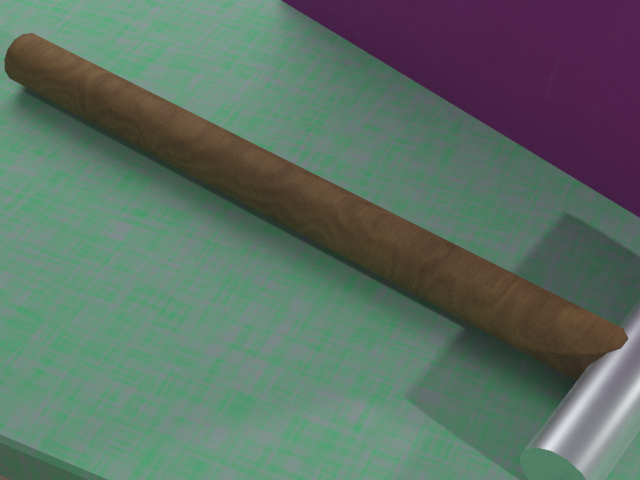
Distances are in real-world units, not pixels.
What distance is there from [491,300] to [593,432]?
2.63 inches

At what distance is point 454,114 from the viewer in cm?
53.4

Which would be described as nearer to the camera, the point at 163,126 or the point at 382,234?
the point at 382,234

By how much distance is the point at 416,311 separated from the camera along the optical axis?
45.0cm

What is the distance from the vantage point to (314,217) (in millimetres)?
460

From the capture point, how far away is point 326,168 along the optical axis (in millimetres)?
510

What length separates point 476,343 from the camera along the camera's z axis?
0.438 metres

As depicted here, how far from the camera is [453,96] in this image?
53.5 cm

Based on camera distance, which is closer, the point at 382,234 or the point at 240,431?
the point at 240,431

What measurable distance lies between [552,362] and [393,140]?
0.148 meters

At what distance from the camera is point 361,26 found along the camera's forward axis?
56.2cm

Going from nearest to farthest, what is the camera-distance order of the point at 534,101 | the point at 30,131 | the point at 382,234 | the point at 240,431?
the point at 240,431, the point at 382,234, the point at 534,101, the point at 30,131

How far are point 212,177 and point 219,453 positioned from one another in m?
0.130

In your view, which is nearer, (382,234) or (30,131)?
(382,234)

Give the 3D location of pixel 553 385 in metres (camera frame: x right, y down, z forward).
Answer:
(0.086, 0.054, 0.423)

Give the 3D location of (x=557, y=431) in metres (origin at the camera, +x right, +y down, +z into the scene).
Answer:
(0.078, 0.063, 0.379)

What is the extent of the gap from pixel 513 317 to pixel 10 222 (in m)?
0.219

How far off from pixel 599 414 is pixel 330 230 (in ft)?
0.431

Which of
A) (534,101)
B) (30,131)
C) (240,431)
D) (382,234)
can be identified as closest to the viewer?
(240,431)

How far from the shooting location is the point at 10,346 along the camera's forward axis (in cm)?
44.5

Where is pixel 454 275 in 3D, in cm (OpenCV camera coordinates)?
(5.0, 1.3, 43.1)

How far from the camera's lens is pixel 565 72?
18.55 inches

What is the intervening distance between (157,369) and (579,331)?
0.514 ft
